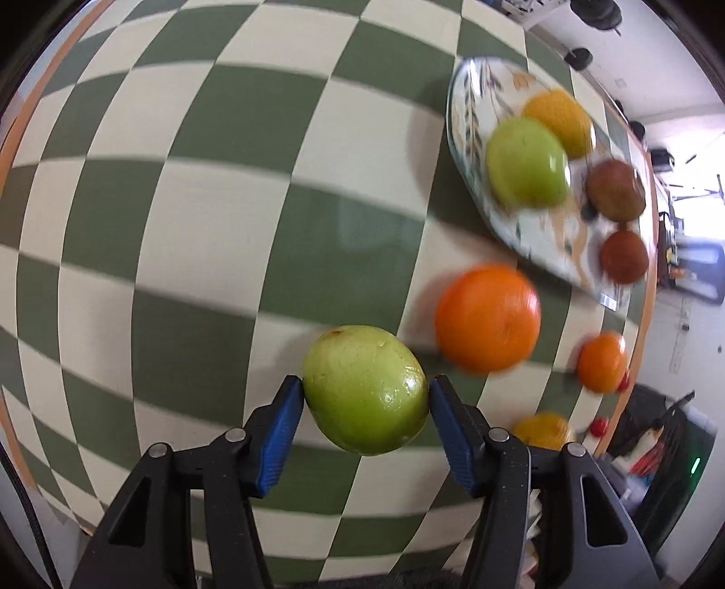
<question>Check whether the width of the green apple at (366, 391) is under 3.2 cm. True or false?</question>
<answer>false</answer>
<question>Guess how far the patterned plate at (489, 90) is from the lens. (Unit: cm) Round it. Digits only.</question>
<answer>14</answer>
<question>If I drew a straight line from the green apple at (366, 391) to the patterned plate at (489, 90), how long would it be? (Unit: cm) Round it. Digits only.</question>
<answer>21</answer>
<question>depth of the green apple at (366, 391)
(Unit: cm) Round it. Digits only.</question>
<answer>10</answer>
